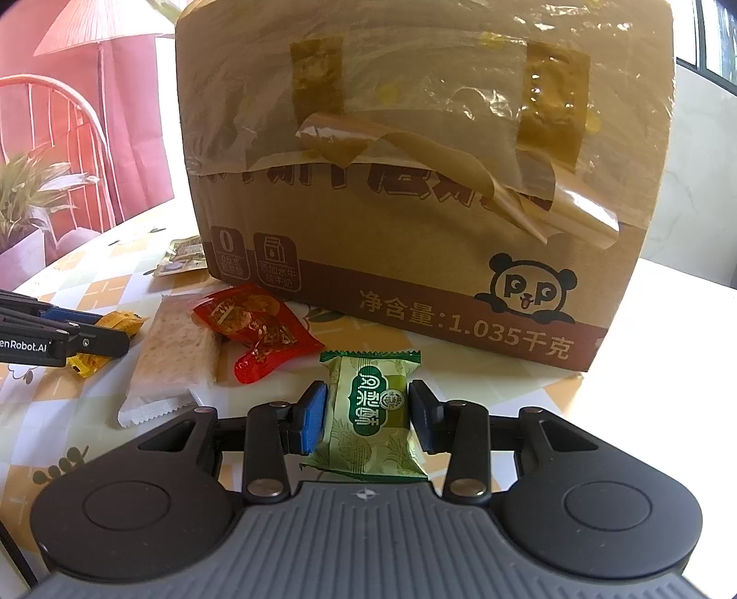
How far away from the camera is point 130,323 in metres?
0.203

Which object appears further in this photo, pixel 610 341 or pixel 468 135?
pixel 610 341

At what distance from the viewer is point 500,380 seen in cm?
17.8

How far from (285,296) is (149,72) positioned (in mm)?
510

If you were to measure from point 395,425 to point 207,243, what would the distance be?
208 mm

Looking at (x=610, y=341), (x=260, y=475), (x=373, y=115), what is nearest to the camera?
(x=260, y=475)

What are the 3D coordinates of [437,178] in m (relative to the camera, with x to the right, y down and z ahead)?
(0.034, -0.059, 0.151)

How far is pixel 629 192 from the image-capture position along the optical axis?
0.370 ft

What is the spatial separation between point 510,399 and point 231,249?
8.24 inches

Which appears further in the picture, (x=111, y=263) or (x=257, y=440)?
(x=111, y=263)

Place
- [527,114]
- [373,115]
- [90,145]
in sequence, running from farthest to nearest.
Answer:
[90,145] → [373,115] → [527,114]

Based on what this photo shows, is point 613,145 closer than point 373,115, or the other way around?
point 613,145

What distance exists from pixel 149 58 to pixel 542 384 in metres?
0.676

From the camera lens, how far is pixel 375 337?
211 mm

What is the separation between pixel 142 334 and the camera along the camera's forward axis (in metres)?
0.213

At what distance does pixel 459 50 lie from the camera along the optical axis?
4.38 inches

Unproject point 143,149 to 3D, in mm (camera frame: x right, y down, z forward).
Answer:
(-376, -261, 448)

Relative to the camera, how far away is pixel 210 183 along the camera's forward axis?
210 millimetres

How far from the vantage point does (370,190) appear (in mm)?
168

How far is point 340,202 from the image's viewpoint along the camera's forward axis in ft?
0.589

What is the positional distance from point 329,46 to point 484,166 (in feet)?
0.307

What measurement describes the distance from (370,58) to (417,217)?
83 millimetres

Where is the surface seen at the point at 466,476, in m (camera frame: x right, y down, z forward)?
(0.020, 0.034, 0.060)
